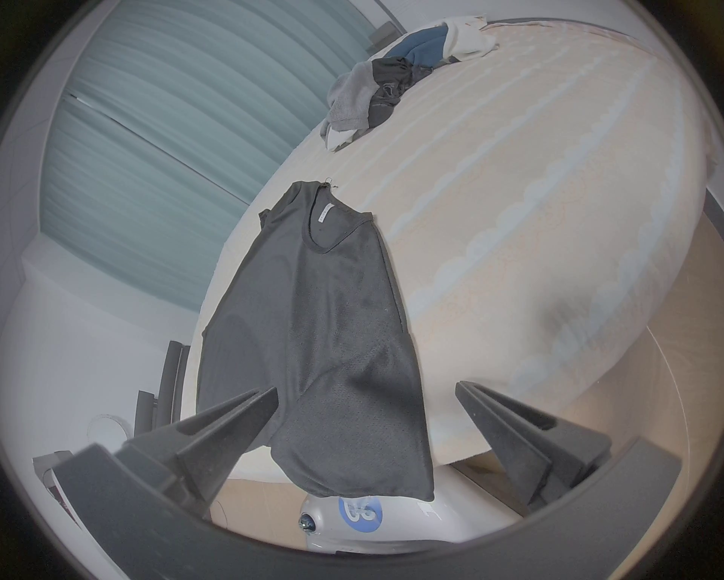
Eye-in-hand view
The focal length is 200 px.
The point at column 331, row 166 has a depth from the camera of 0.363 m.
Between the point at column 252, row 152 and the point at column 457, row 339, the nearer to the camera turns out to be the point at column 457, row 339.
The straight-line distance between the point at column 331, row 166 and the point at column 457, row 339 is 0.402 m.
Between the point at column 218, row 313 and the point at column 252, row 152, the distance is 1.303 m.
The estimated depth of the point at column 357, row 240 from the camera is 0.196 m.
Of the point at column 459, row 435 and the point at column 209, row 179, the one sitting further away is the point at column 209, row 179.
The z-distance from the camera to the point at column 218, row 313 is 0.506 m.
